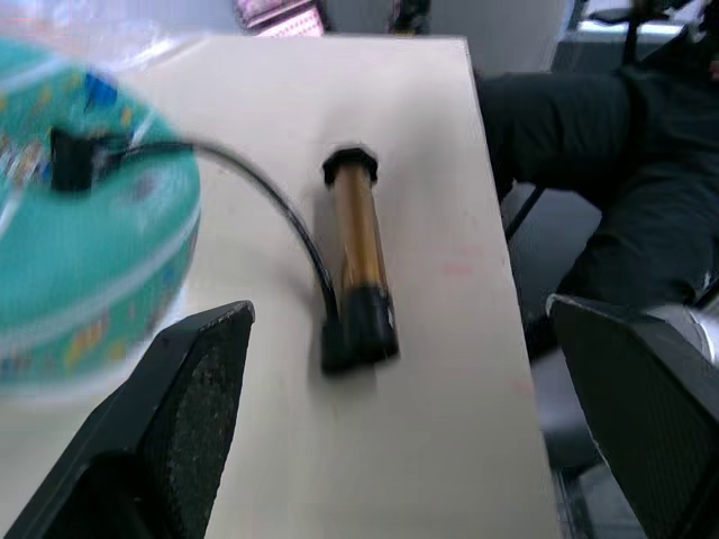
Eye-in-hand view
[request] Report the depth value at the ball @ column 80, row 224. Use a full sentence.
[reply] Measured from the camera, the ball @ column 80, row 224 is 18.0 cm away.
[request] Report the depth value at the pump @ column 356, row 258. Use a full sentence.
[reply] Measured from the camera, the pump @ column 356, row 258 is 27.0 cm away.
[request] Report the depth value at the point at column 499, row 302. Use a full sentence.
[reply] Measured from the camera, the point at column 499, row 302 is 28.4 cm away.
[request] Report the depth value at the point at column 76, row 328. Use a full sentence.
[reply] Measured from the camera, the point at column 76, row 328 is 17.0 cm away.
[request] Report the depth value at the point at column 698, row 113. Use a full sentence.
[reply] Measured from the camera, the point at column 698, row 113 is 81.8 cm away.
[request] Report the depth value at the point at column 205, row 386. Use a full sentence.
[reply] Measured from the camera, the point at column 205, row 386 is 7.3 cm away.
